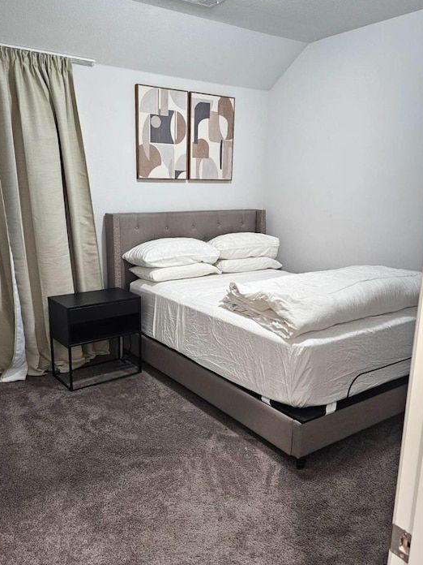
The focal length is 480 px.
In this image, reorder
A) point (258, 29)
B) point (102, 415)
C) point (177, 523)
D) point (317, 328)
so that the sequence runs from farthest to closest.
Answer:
point (258, 29)
point (102, 415)
point (317, 328)
point (177, 523)

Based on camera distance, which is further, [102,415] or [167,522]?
[102,415]

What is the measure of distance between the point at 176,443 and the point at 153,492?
0.41 metres

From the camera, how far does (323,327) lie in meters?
2.45

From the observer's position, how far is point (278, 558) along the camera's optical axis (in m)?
1.82

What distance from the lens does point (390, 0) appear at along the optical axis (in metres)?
3.11

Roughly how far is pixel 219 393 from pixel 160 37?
8.37ft

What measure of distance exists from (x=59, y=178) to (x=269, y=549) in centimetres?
262

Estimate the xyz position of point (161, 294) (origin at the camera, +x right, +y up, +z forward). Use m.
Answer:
(-0.35, -0.08, 3.33)

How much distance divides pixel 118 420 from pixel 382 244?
2343mm

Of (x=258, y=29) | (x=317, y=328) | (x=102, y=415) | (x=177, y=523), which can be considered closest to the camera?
(x=177, y=523)

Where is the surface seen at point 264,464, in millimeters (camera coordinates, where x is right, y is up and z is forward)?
(265, -912, 2400)

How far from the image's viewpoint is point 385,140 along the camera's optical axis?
3612mm

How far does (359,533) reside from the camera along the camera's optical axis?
1957 millimetres

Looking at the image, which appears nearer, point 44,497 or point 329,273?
point 44,497

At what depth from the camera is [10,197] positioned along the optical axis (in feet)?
10.4

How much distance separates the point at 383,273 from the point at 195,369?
134 centimetres

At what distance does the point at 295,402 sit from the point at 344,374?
316mm

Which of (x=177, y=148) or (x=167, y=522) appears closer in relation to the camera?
(x=167, y=522)

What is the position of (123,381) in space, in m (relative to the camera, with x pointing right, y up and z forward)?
(-0.62, -0.69, 3.35)

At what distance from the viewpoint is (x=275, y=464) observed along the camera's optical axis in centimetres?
240

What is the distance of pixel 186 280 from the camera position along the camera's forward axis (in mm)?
3580

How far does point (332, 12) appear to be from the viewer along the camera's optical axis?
10.9 feet
